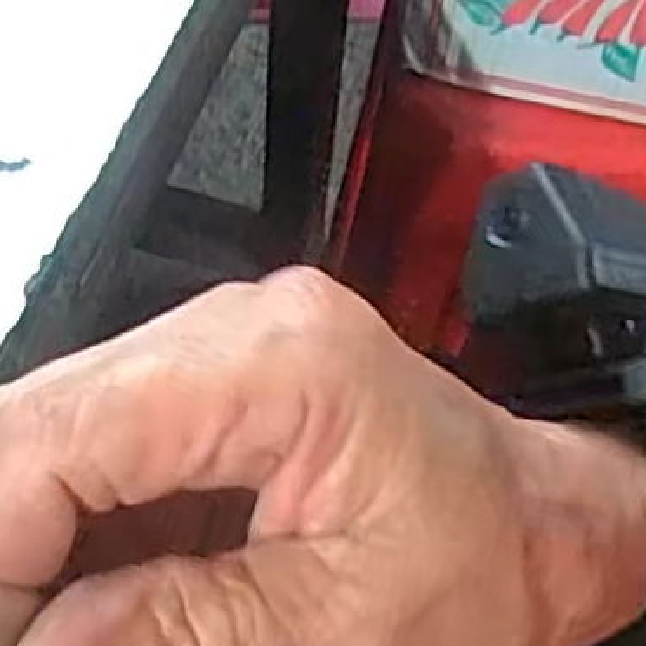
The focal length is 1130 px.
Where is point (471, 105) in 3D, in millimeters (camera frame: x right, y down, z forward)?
(67, -100, 515)

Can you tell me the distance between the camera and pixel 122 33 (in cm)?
32.7

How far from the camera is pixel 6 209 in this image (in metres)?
0.285

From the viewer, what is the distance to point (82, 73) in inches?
12.43

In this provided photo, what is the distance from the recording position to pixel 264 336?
158 millimetres

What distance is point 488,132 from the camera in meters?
0.514

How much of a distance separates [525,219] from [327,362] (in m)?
0.079

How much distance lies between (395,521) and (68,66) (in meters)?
0.200

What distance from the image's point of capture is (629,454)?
0.216 metres

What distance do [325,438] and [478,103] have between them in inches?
14.88

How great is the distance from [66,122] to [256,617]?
0.182 m

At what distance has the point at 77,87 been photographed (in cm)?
31.2

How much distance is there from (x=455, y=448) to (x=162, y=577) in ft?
0.156

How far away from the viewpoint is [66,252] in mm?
282

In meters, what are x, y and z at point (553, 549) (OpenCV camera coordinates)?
(0.035, 0.035, 0.183)

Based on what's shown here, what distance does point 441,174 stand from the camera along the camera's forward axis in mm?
525

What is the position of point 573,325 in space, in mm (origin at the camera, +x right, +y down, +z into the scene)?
(48, 0, 224)
